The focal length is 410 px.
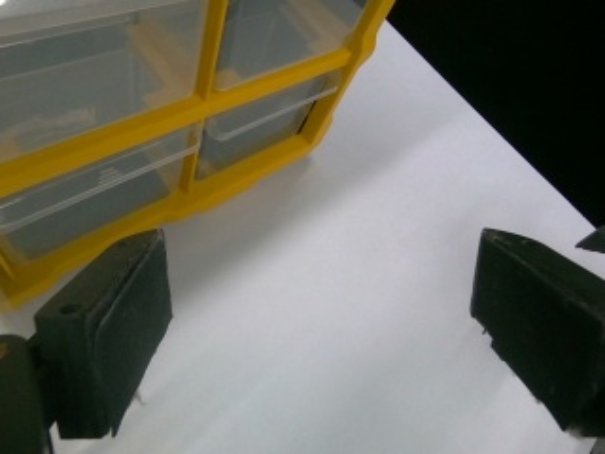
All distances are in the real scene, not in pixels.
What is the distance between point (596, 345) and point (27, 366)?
8.7 centimetres

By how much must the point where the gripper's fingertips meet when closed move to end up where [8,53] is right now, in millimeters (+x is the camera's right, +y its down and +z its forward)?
(-99, -63, 13)

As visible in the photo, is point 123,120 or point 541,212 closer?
point 123,120

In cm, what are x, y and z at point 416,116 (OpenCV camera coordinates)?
(12.9, -12.6, 47.2)

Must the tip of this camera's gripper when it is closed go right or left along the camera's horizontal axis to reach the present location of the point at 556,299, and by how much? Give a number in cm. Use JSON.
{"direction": "right", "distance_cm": 4.1}

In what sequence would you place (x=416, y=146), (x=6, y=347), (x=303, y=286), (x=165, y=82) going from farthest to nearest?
(x=416, y=146)
(x=303, y=286)
(x=165, y=82)
(x=6, y=347)

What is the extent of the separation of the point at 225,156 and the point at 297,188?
0.08 meters

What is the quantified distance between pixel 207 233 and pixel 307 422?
0.15 metres

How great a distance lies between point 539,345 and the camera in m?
0.08

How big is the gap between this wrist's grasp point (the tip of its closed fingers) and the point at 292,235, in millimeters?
227

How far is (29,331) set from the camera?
24.1 cm

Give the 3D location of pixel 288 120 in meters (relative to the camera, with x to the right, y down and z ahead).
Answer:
(-0.012, -0.085, 0.327)

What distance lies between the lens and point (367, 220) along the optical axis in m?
0.38

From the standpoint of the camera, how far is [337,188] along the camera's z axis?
15.03 inches

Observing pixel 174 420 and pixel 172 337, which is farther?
pixel 172 337

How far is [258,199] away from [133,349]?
271 millimetres

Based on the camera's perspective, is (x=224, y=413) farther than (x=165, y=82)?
Yes

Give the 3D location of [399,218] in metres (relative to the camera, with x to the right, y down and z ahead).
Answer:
(0.091, -0.008, 0.392)

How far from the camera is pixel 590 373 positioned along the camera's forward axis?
0.07 m

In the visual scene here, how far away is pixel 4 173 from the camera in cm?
16.3

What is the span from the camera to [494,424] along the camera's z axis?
32.8 cm

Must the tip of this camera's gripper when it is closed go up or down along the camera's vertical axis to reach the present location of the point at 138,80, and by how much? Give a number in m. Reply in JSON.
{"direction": "up", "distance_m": 0.072}

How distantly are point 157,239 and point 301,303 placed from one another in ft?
0.77

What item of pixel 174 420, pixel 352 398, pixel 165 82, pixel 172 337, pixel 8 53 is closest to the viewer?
pixel 8 53

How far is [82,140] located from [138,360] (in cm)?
14.0

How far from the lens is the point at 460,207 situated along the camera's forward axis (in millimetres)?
428

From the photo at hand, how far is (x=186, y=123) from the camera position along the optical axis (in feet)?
0.72
